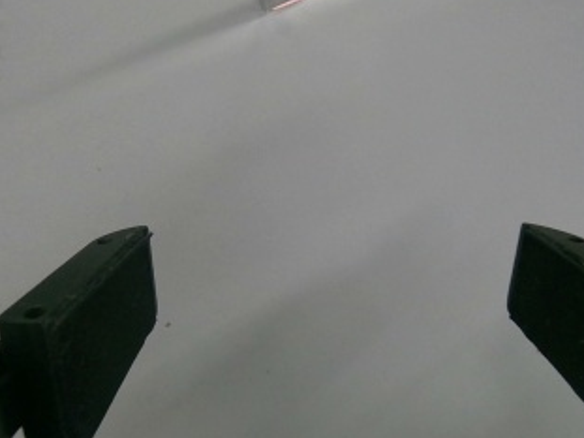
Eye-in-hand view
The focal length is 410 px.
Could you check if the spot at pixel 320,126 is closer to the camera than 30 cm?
yep

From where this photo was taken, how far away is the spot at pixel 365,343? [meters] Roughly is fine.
Around 0.13 m.

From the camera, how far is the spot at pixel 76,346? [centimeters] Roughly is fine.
About 6 cm.

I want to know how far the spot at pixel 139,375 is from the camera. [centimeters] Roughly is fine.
13 cm.

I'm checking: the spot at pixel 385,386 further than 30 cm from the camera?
nope

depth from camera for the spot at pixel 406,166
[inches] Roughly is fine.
The camera is 7 in from the spot at pixel 406,166.

